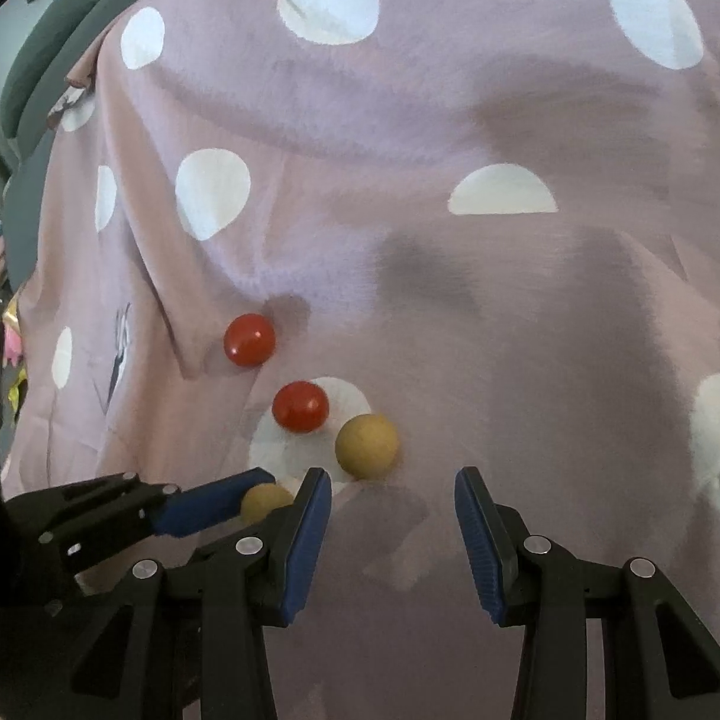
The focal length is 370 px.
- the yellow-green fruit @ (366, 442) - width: 2.5cm
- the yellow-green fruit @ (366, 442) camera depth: 13.6cm
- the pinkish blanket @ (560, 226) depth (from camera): 15.9cm
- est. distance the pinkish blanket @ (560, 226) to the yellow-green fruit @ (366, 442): 14.0cm
